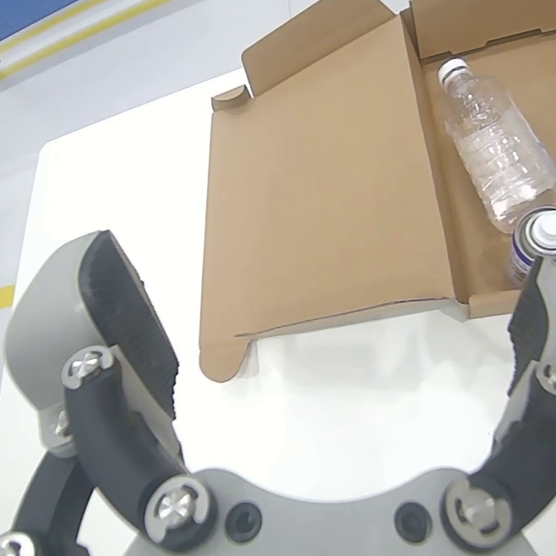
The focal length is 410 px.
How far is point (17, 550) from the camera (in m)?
0.06
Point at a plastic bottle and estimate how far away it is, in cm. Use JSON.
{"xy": [510, 167], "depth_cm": 33.7}
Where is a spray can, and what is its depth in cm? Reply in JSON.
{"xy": [548, 232], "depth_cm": 25.9}
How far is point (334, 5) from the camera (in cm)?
42.5
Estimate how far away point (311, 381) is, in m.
0.38
